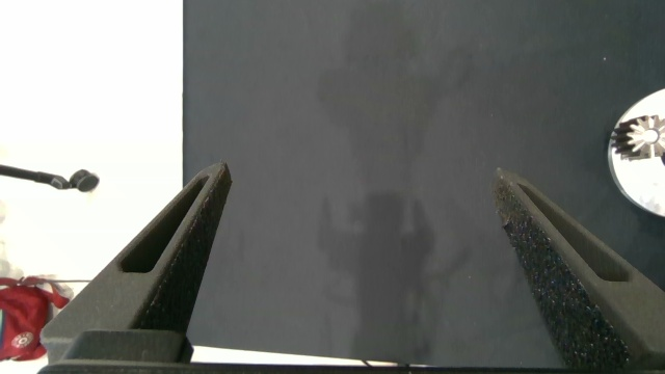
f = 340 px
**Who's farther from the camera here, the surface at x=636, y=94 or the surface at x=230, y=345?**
The surface at x=230, y=345.

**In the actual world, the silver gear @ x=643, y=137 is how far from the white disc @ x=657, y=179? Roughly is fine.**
It's about 5 cm.

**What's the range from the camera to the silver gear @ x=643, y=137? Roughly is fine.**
Somewhere near 35 cm.

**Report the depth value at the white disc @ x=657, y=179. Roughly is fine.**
It's 36 cm away.

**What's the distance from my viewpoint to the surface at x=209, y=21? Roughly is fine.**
It's 44 cm away.

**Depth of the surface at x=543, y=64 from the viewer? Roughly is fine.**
Approximately 38 cm.

